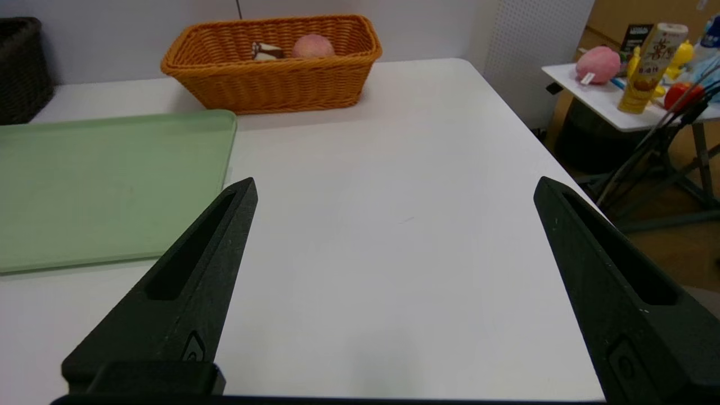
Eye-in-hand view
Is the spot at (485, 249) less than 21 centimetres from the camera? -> No.
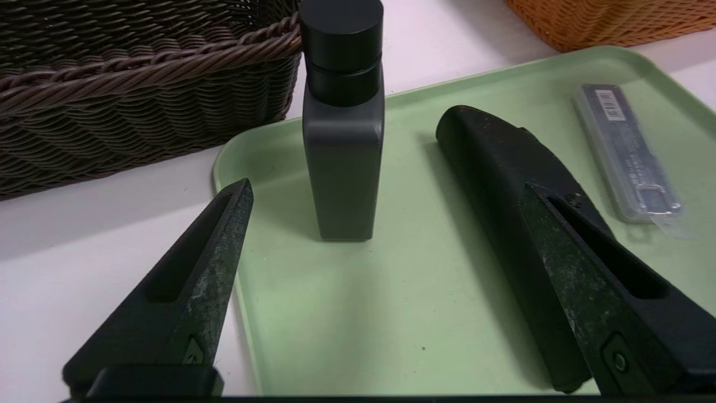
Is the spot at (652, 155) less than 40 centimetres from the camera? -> Yes.
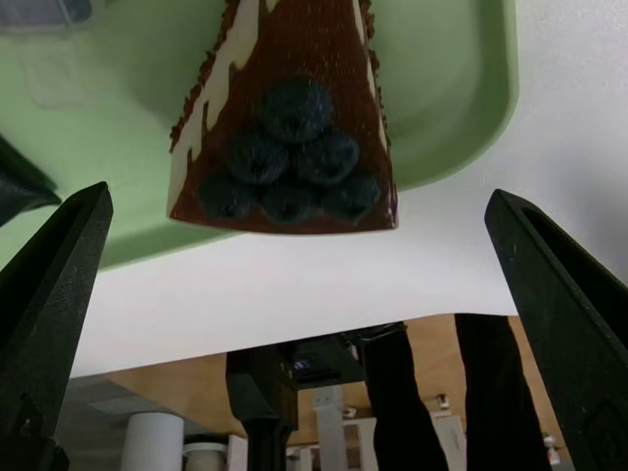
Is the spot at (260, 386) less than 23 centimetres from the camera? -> No.
